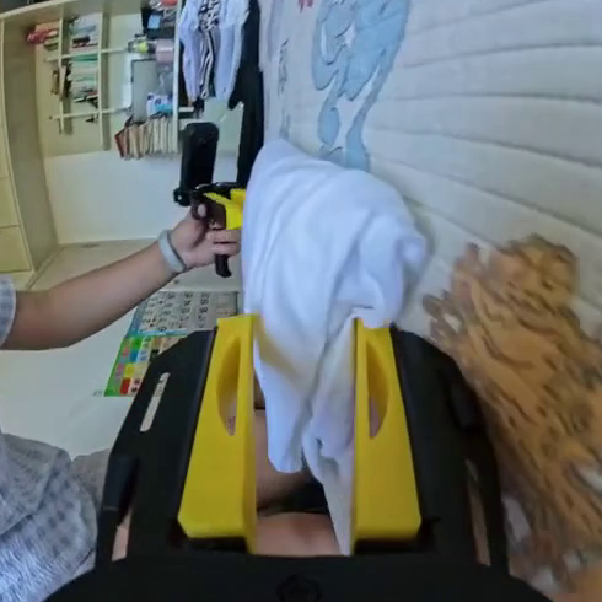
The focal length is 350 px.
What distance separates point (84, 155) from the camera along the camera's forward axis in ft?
8.787

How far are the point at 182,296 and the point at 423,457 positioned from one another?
8.467ft

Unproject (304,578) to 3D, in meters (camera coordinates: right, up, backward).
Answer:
(0.000, -0.043, -0.043)

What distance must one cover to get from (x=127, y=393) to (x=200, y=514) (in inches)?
72.98

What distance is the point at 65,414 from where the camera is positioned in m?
1.434

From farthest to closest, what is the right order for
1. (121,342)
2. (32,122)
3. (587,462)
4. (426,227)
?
(32,122) → (121,342) → (426,227) → (587,462)

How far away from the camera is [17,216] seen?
2.418 metres

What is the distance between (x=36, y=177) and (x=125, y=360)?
2.240m

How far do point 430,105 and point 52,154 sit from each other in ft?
12.226

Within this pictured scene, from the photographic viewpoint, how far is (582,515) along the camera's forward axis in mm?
52

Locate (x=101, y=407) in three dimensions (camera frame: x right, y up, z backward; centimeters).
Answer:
(-101.3, -51.9, -152.1)

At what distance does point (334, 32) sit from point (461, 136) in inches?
6.35

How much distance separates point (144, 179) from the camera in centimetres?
291.5

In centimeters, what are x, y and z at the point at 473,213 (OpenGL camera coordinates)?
(5.1, 2.7, -9.5)

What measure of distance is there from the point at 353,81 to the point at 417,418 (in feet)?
0.588

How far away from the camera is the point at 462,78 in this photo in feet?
0.296

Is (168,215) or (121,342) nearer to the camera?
(121,342)

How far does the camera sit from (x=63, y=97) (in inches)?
89.78

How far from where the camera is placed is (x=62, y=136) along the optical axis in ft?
8.425

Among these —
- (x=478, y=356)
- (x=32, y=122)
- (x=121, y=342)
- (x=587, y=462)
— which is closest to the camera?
(x=587, y=462)

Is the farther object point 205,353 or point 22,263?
point 22,263

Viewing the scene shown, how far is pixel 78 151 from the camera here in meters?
2.690
